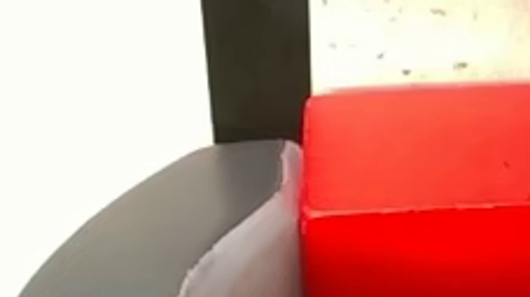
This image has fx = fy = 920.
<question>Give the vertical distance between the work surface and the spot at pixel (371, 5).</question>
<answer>Its height is 0.0 cm.</answer>
